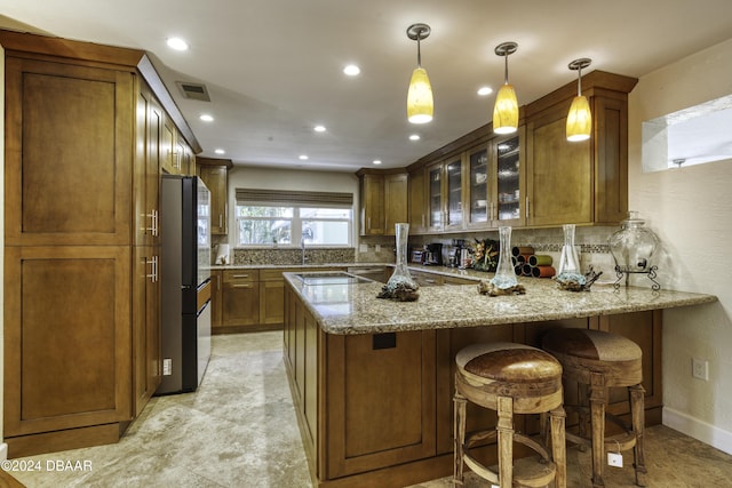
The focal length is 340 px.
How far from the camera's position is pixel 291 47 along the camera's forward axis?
2066mm

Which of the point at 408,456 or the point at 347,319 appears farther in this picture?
the point at 408,456

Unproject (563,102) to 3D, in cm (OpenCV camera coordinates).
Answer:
(152, -109, 264)

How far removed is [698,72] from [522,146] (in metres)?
1.16

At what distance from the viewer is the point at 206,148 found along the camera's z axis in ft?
14.0

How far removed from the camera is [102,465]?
1.89 metres

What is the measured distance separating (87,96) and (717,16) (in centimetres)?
355

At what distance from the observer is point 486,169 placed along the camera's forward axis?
3562 millimetres

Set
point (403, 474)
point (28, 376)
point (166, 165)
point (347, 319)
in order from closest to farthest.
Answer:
point (347, 319) < point (403, 474) < point (28, 376) < point (166, 165)

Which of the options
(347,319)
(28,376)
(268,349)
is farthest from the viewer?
(268,349)

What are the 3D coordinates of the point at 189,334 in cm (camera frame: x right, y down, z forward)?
(-143, 73, 278)

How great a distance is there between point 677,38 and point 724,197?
3.18ft

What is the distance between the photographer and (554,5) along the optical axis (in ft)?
5.54

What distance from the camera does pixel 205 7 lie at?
172cm

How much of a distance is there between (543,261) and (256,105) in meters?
2.89

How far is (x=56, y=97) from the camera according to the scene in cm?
203

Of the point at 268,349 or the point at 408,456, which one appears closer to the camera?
the point at 408,456

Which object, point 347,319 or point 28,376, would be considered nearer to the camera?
point 347,319

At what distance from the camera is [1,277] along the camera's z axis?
6.24 ft

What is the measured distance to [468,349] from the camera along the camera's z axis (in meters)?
1.59

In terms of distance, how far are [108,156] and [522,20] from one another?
8.24 ft

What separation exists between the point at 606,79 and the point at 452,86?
1053 mm

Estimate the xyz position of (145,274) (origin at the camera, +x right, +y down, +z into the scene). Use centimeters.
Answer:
(-151, 21, 236)
